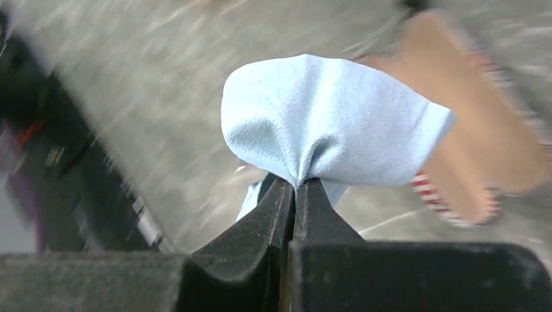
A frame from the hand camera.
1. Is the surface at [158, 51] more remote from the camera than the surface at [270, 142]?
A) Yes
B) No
A) Yes
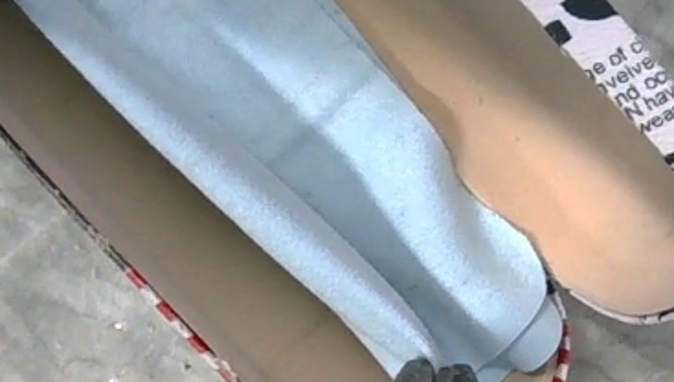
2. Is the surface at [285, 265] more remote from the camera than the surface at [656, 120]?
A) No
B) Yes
B) Yes
